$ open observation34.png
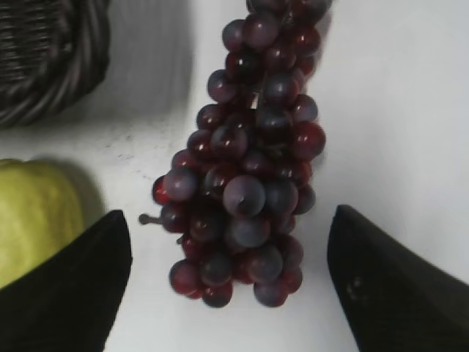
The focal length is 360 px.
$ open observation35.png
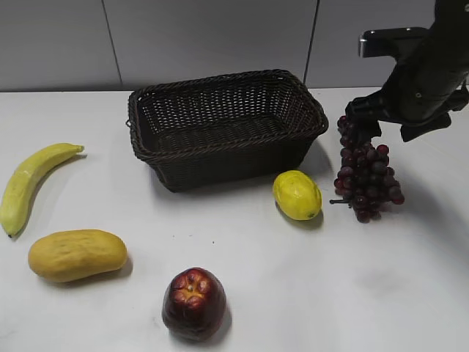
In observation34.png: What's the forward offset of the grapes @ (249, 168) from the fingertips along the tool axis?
Approx. 45 mm.
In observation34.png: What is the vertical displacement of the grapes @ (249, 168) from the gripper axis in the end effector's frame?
A correction of 4 mm up.
